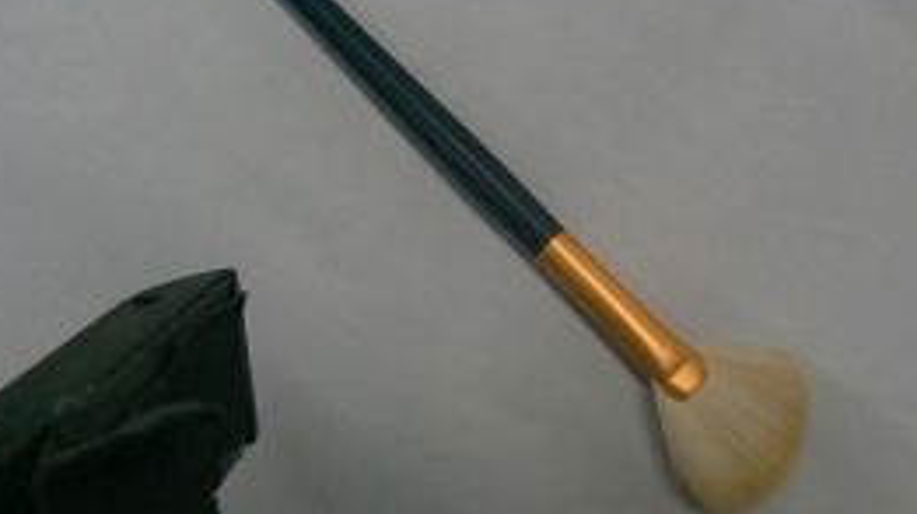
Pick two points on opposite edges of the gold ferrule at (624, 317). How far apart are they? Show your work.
Physical size ≈ 3.5 cm
Edge pixels: (550, 243), (696, 389)
Apparent size = √((696 − 550)² + (389 − 243)²) = 206 px
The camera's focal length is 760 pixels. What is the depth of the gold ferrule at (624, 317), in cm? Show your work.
Depth = focal length × physical size ÷ apparent size = 760 × 3.5 ÷ 206 = 12.9 cm
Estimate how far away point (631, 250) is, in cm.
14.0
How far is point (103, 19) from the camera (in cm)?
14.7
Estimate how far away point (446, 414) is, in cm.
13.5
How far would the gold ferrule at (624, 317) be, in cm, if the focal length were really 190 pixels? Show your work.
Depth = focal length × physical size ÷ apparent size = 190 × 3.5 ÷ 206 = 3.2 cm
